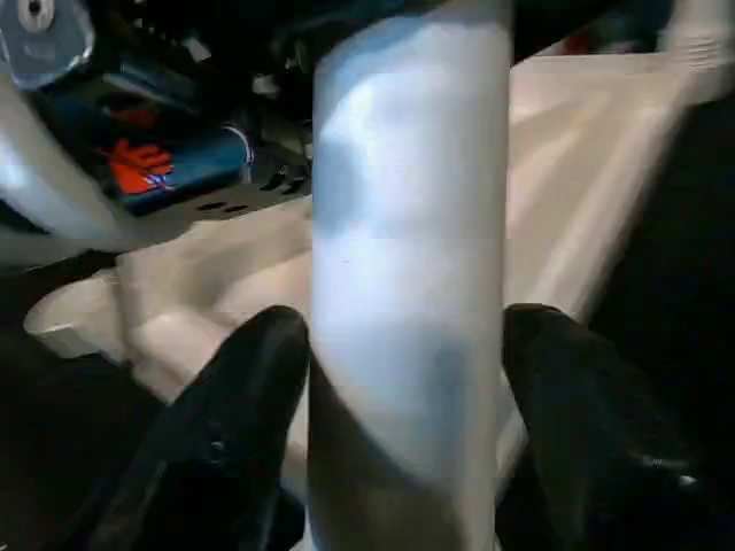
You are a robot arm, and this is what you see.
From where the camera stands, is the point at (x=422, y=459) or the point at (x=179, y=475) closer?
The point at (x=179, y=475).

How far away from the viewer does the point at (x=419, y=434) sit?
~83 mm.

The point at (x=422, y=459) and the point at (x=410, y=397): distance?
~12 mm.

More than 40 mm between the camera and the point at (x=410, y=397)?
Yes.

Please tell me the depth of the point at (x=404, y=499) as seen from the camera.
~84 mm.

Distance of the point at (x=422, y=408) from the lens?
~83 mm.

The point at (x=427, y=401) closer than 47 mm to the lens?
No.

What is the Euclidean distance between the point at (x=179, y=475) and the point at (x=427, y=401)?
~43 mm.

